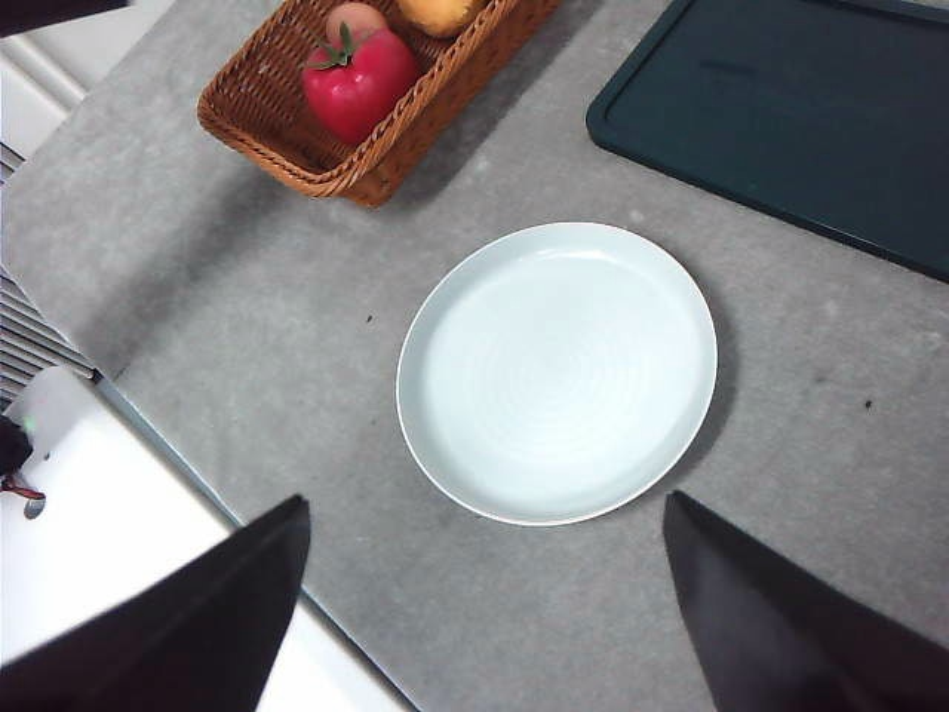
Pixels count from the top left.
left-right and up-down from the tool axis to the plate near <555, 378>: right by 0.040 metres / down by 0.082 metres
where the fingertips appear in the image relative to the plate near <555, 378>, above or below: below
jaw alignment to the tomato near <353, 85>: left by 0.092 metres / up by 0.078 metres
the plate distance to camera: 0.388 metres
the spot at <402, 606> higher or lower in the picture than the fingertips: lower
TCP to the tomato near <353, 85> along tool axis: 0.396 metres
